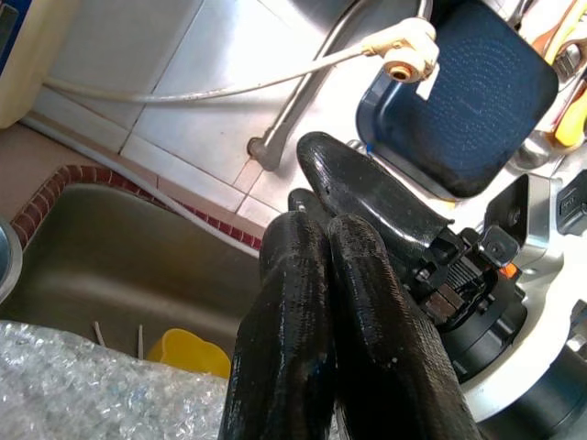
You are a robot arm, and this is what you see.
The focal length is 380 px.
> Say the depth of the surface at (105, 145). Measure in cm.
I'd say 49.0 centimeters.
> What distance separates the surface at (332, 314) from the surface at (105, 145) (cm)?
51.0 centimeters or so.
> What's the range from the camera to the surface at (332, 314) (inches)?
2.7 inches, roughly.
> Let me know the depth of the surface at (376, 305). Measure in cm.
Roughly 6.2 centimeters from the viewpoint.
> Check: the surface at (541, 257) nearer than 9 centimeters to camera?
No
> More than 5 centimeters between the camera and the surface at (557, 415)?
Yes
